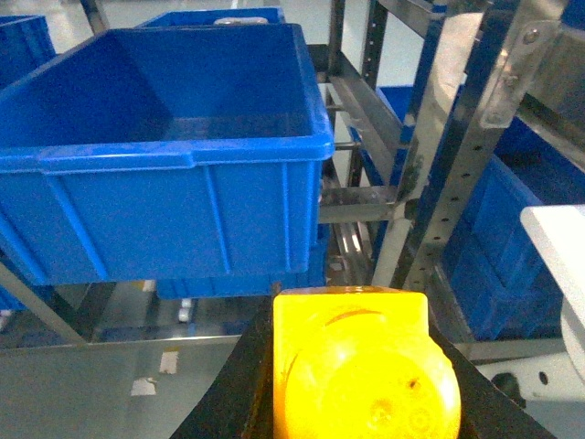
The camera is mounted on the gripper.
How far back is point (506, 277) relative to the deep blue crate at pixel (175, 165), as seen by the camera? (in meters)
approximately 0.330 m
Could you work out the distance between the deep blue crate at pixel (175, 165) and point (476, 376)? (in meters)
approximately 0.267 m
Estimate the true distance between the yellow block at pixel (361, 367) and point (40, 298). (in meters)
approximately 0.795 m
